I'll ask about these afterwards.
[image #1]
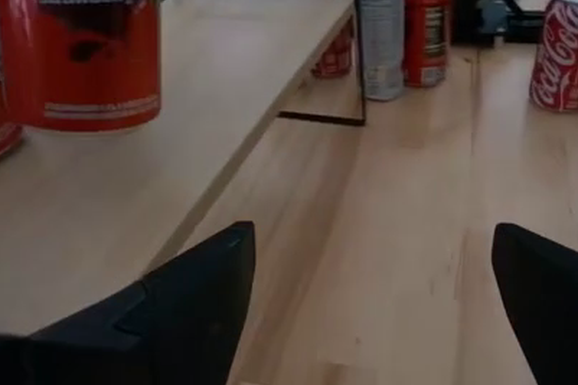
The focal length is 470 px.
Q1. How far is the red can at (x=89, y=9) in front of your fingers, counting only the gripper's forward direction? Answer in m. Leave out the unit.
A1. 0.090

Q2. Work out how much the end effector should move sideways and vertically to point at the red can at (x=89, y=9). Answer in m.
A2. left by 0.104, up by 0.051

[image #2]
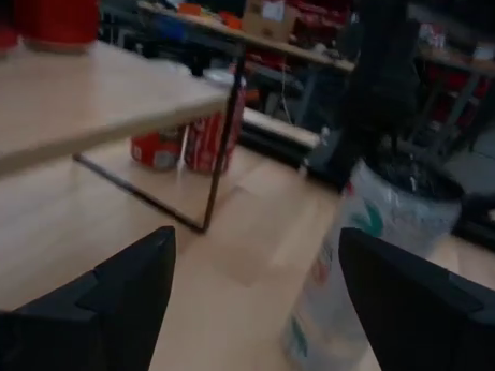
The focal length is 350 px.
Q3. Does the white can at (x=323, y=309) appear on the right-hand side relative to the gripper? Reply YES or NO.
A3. YES

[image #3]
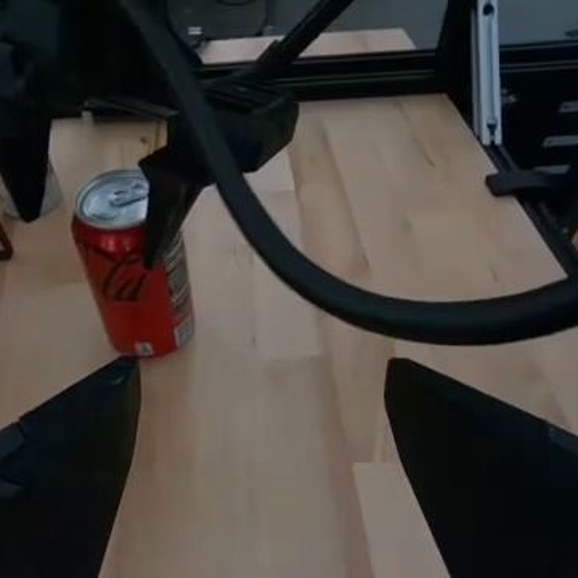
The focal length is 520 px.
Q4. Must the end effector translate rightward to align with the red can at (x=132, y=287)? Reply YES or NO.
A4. NO

